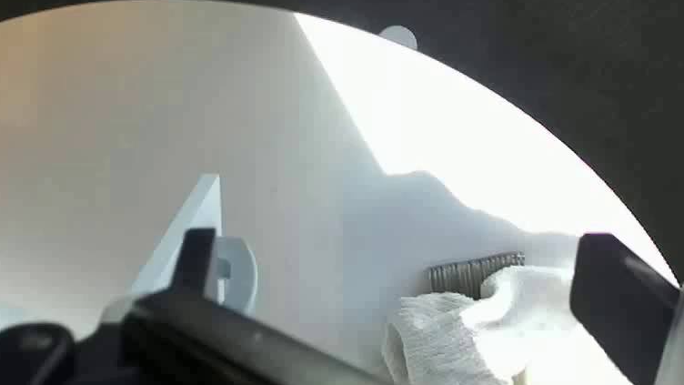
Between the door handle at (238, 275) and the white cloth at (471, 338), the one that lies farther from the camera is the white cloth.
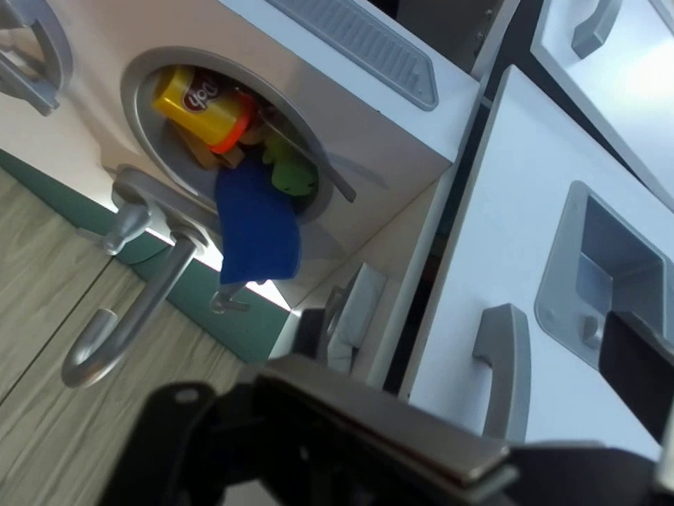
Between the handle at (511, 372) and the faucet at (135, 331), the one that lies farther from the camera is the faucet.
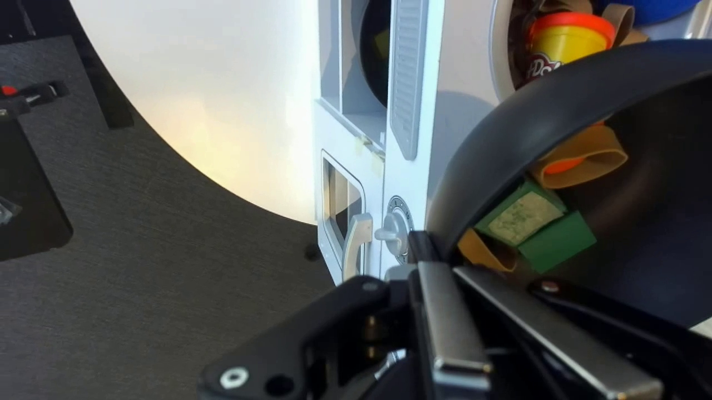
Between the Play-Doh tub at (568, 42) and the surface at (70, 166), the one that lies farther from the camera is the surface at (70, 166).
